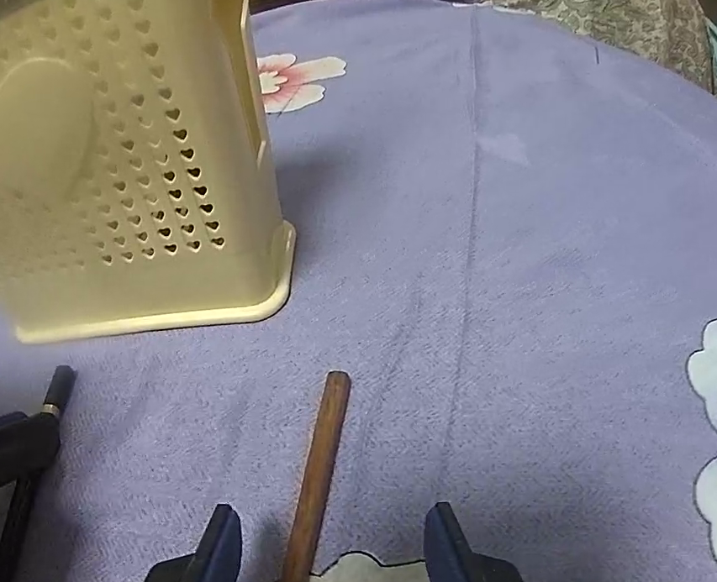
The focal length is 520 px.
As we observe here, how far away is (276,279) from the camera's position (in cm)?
20.1

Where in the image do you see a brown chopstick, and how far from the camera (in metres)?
(307, 516), 0.135 metres

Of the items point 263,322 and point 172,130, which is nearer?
point 172,130

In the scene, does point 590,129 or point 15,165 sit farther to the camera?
point 590,129

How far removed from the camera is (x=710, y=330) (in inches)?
6.76

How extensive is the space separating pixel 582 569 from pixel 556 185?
0.611 feet

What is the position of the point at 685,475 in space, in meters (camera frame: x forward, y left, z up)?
(0.132, -0.104, -0.053)

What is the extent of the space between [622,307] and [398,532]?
4.84 inches

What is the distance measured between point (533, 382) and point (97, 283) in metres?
0.163

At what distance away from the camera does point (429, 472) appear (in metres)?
0.143

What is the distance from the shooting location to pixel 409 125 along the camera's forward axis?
0.301m

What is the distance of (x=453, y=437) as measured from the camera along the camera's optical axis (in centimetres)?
15.1

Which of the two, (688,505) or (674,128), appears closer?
(688,505)

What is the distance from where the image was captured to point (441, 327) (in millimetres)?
183

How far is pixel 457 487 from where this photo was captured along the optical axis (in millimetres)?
139

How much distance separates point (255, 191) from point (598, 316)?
0.132 m

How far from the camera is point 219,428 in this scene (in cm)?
16.1

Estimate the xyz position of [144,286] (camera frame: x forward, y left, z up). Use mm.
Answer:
(185, 80, 4)
